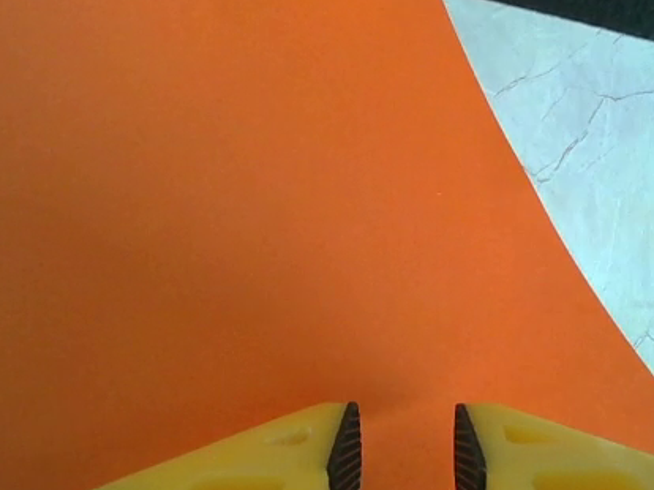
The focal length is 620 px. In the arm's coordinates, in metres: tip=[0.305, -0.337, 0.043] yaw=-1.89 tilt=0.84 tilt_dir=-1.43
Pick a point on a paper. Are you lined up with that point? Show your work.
Paper: pixel (190, 182)
Going straight down, the gripper lands at: (315, 390)
Gap right in the image ≈ -0.021 m
Gap up in the image ≈ 0.038 m
Image right, in the arm's axes = (cos(yaw), sin(yaw)) = (cos(-1.89), sin(-1.89)) = (-0.314, -0.949)
Image up, in the arm's axes = (-sin(yaw), cos(yaw)) = (0.949, -0.314)
Move = gap right × image right + gap up × image up = -0.021 × (-0.314, -0.949) + 0.038 × (0.949, -0.314) = (0.043, 0.008) m
New position = tip + move = (0.305, -0.337) + (0.043, 0.008) = (0.348, -0.329) m
Distance to move = √(0.043² + 0.008²) = 0.044 m
Lined up (within 0.02 m)? 0.044 ≥ 0.02, so no
